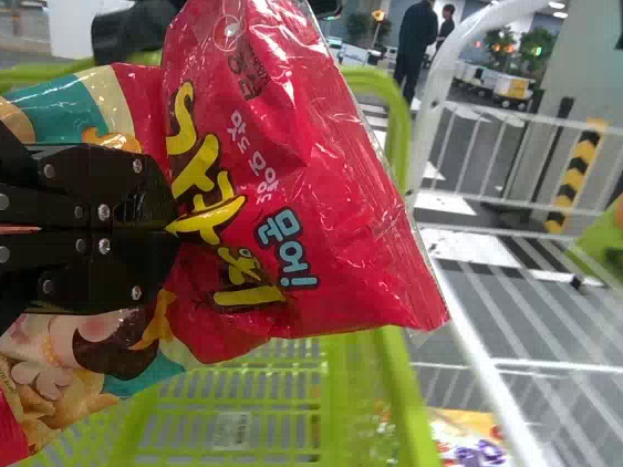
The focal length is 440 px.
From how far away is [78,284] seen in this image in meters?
0.113

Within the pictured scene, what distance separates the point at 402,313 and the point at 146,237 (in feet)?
0.257

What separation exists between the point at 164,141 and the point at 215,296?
0.060 m

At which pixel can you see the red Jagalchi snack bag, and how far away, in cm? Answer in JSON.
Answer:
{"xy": [299, 163], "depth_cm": 11.7}

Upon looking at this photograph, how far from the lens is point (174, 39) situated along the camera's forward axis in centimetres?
15.5

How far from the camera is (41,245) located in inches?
4.06

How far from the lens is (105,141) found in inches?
5.91

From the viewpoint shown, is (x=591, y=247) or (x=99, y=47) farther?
(x=591, y=247)

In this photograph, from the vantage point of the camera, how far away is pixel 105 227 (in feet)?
0.398

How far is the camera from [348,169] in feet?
0.394

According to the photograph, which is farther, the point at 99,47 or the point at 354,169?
the point at 99,47

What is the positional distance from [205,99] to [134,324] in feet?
0.280

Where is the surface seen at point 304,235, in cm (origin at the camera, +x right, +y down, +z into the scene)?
(-0.2, 0.0, 11.8)

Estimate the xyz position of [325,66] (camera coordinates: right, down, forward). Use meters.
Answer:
(0.004, -0.050, 0.130)

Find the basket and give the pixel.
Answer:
(404, 406)

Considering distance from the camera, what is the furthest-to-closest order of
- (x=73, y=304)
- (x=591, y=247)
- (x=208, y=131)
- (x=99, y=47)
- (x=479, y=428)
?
1. (x=479, y=428)
2. (x=591, y=247)
3. (x=99, y=47)
4. (x=208, y=131)
5. (x=73, y=304)

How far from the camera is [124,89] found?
0.507ft

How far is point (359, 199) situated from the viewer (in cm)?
11.9

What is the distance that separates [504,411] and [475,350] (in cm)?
4.1
